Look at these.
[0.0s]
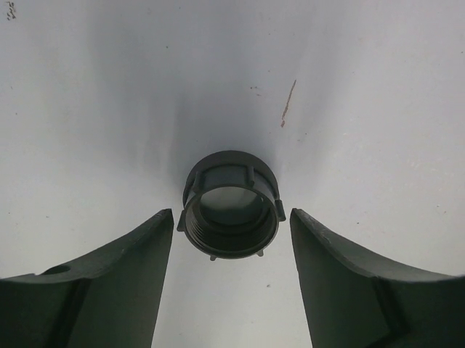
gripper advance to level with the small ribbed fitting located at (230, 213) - 1.2 cm
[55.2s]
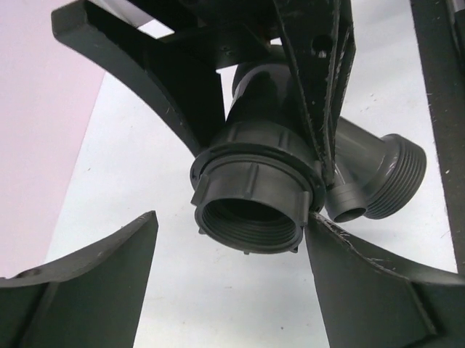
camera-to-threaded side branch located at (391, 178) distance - 16.0 cm
